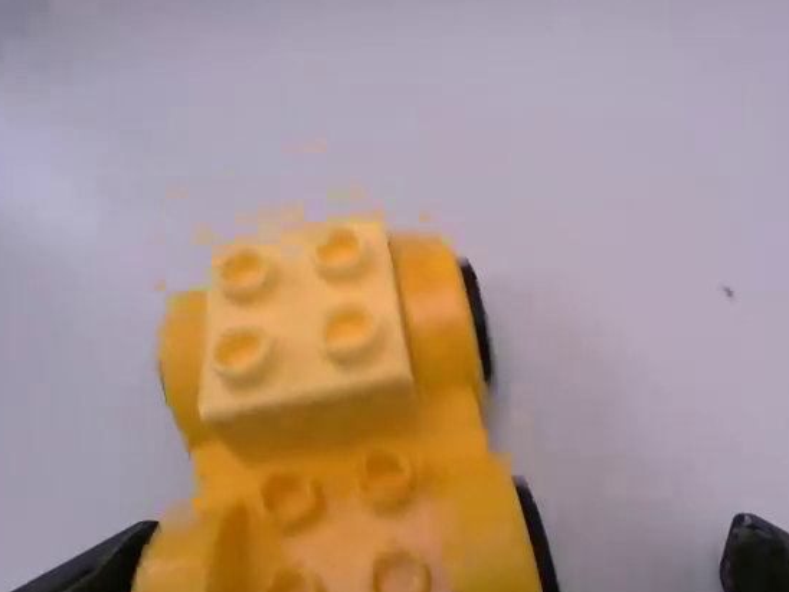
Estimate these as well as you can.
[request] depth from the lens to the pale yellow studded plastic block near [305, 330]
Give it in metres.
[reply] 0.087 metres.
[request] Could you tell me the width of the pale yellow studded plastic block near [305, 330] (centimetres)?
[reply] 3.1 centimetres.
